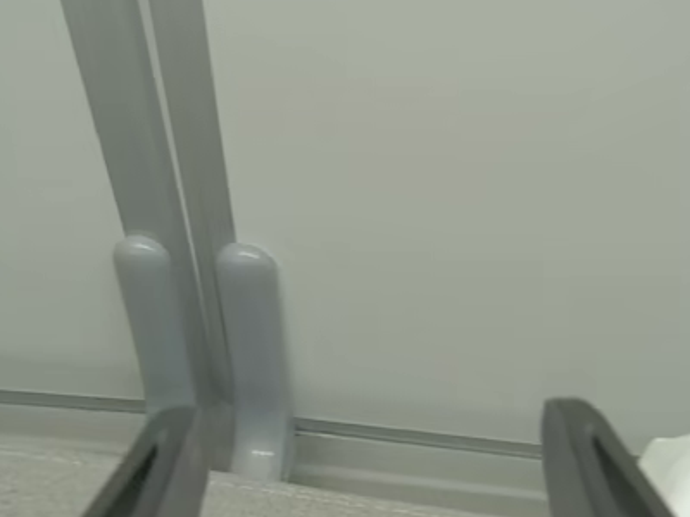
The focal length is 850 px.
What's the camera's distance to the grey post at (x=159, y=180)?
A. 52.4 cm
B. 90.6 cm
A. 52.4 cm
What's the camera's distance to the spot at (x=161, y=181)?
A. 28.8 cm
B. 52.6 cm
B. 52.6 cm
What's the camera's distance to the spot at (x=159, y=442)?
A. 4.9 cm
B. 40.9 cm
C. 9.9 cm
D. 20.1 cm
C. 9.9 cm
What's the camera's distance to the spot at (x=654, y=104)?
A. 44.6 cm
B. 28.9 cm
A. 44.6 cm
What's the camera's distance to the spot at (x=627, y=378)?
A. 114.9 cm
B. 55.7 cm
B. 55.7 cm
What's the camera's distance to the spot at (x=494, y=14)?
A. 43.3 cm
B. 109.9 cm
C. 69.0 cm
A. 43.3 cm
